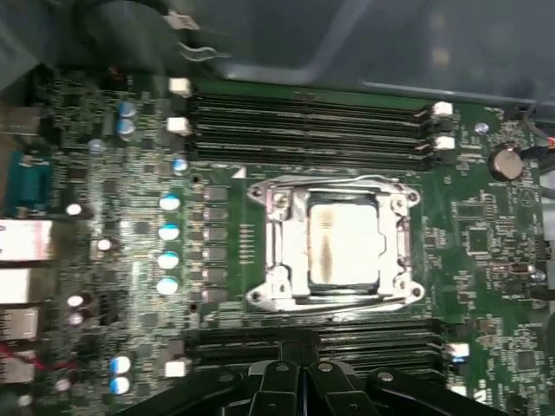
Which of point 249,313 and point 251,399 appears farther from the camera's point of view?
point 249,313

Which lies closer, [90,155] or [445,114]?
[90,155]

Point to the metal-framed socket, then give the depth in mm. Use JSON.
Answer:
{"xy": [277, 251], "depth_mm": 184}

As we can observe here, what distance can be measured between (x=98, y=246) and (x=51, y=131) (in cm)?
6.0

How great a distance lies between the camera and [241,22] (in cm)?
15.4

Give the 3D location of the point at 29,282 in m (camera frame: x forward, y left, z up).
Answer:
(0.140, 0.102, -0.029)

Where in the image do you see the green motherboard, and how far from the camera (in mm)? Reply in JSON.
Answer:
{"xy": [486, 235], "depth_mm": 216}

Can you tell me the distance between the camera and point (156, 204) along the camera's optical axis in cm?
17.9

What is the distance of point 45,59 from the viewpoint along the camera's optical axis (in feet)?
0.44

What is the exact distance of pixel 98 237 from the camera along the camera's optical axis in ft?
0.56

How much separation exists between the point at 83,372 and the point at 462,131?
10.10 inches

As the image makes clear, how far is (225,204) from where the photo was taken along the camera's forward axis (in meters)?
0.19

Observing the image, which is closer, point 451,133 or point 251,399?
point 251,399

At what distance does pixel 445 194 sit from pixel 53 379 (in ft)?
0.76

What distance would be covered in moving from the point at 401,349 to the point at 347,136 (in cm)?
12.7

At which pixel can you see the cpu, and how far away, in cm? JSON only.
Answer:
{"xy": [342, 243], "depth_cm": 18.9}

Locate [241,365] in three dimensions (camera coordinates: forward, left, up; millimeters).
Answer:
(175, 18, -78)

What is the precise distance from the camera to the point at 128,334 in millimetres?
171

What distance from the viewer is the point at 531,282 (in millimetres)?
219

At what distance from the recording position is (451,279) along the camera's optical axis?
20.8 centimetres
